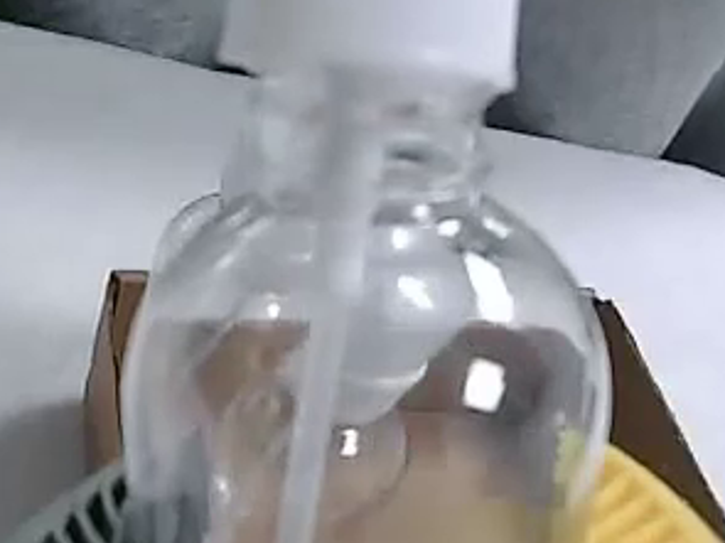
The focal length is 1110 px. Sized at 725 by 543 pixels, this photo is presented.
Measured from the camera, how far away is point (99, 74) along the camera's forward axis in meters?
0.428

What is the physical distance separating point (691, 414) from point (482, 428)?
293 millimetres

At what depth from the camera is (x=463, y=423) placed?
0.116 meters

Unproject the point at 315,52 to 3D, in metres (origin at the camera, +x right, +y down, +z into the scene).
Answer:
(-0.004, -0.021, 0.103)

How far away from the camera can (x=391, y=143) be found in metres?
0.110

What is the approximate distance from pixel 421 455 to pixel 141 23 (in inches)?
15.35

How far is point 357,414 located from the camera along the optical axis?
0.113 metres

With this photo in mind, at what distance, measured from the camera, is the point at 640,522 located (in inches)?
5.18

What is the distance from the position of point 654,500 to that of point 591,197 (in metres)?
0.338

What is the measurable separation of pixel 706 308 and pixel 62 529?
347mm

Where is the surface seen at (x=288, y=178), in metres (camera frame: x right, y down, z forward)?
(-0.007, -0.009, 0.112)

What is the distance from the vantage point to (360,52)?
0.103 metres

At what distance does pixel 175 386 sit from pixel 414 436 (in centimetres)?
2.7

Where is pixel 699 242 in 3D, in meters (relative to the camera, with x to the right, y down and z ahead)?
(0.139, -0.012, 0.462)

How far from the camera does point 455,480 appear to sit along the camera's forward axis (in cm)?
11.7

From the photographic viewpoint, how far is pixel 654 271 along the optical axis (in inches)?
17.27

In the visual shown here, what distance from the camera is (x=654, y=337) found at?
410 mm
